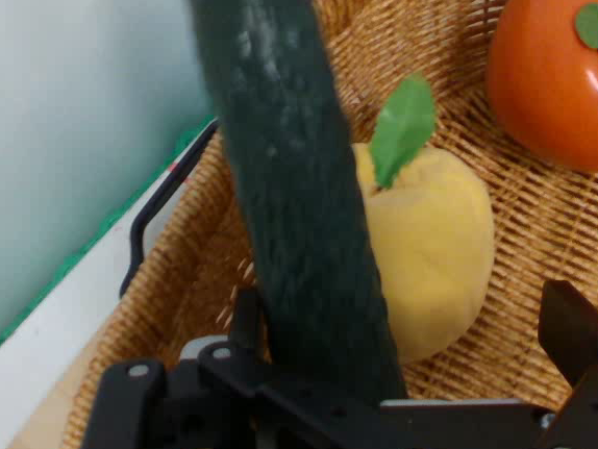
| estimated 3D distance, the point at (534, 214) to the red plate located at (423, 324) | no red plate visible |
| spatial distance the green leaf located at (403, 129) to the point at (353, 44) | 7.4 cm |
